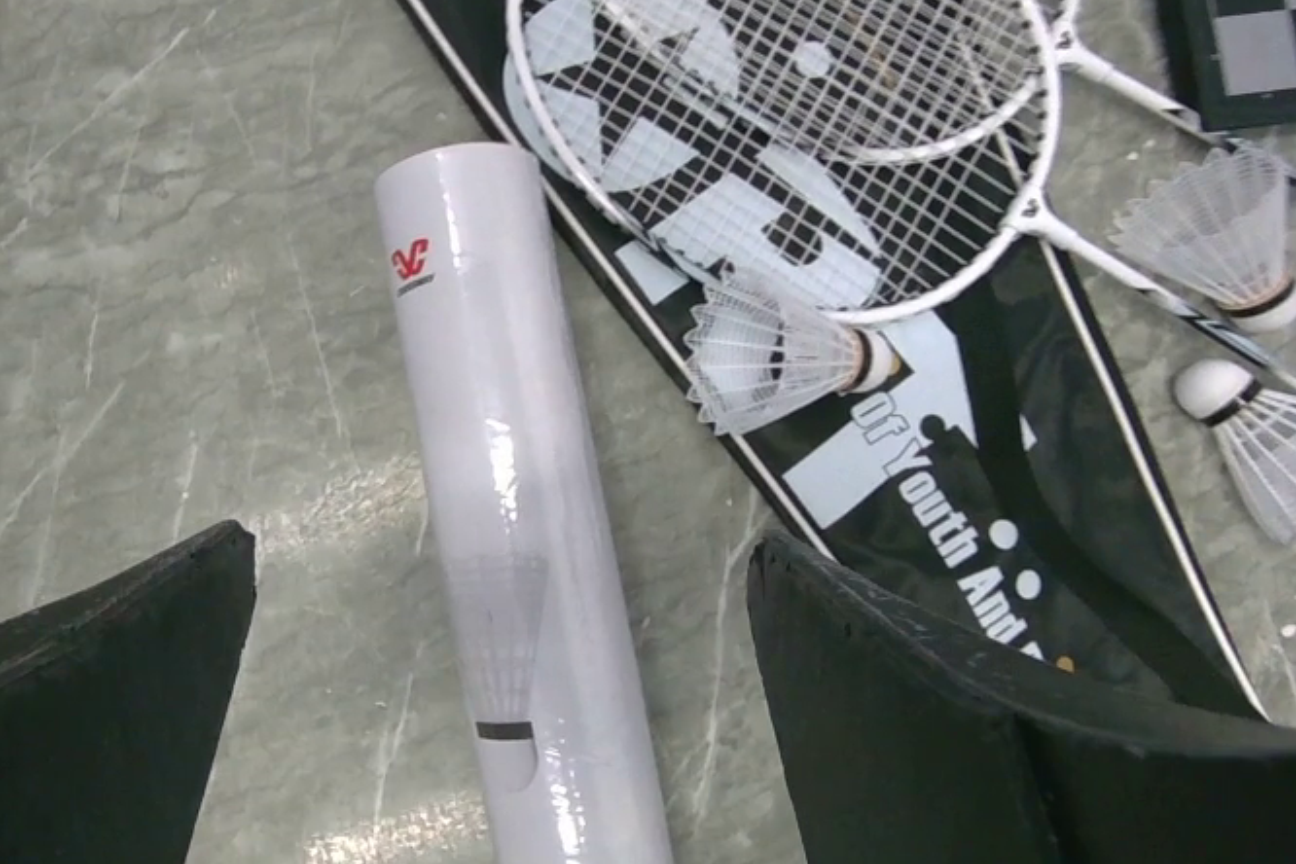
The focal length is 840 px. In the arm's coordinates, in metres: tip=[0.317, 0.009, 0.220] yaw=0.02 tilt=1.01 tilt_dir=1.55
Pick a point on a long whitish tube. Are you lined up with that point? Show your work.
Long whitish tube: pixel (516, 504)
Spot straight below the gripper: (491, 543)
Gap right in the picture ≈ 0.008 m
Gap up in the picture ≈ 0.014 m
Picture right, in the arm's axes = (cos(yaw), sin(yaw)) = (cos(0.02), sin(0.02)) = (1.000, 0.020)
Picture up, in the arm's axes = (-sin(yaw), cos(yaw)) = (-0.020, 1.000)
Move = gap right · picture right + gap up · picture up = 0.008 · (1.000, 0.020) + 0.014 · (-0.020, 1.000) = (0.008, 0.014) m
Goal = tip + move = (0.317, 0.009) + (0.008, 0.014) = (0.325, 0.023) m
Distance to move = √(0.008² + 0.014²) = 0.016 m
Lined up (within 0.02 m)? 0.016 < 0.02, so yes
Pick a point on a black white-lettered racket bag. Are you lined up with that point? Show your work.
Black white-lettered racket bag: pixel (970, 479)
Spot straight below the gripper: (491, 543)
Gap right in the picture ≈ 0.202 m
Gap up in the picture ≈ 0.029 m
Picture right, in the arm's axes = (cos(yaw), sin(yaw)) = (cos(0.02), sin(0.02)) = (1.000, 0.020)
Picture up, in the arm's axes = (-sin(yaw), cos(yaw)) = (-0.020, 1.000)
Move = gap right · picture right + gap up · picture up = 0.202 · (1.000, 0.020) + 0.029 · (-0.020, 1.000) = (0.201, 0.033) m
Goal = tip + move = (0.317, 0.009) + (0.201, 0.033) = (0.518, 0.042) m
Distance to move = √(0.201² + 0.033²) = 0.204 m
Lined up (within 0.02 m)? 0.204 ≥ 0.02, so no
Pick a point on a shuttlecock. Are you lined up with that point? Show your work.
Shuttlecock: pixel (1205, 230)
Spot straight below the gripper: (491, 543)
Gap right in the picture ≈ 0.311 m
Gap up in the picture ≈ 0.141 m
Picture right, in the arm's axes = (cos(yaw), sin(yaw)) = (cos(0.02), sin(0.02)) = (1.000, 0.020)
Picture up, in the arm's axes = (-sin(yaw), cos(yaw)) = (-0.020, 1.000)
Move = gap right · picture right + gap up · picture up = 0.311 · (1.000, 0.020) + 0.141 · (-0.020, 1.000) = (0.308, 0.147) m
Goal = tip + move = (0.317, 0.009) + (0.308, 0.147) = (0.625, 0.156) m
Distance to move = √(0.308² + 0.147²) = 0.341 m
Lined up (within 0.02 m)? 0.341 ≥ 0.02, so no
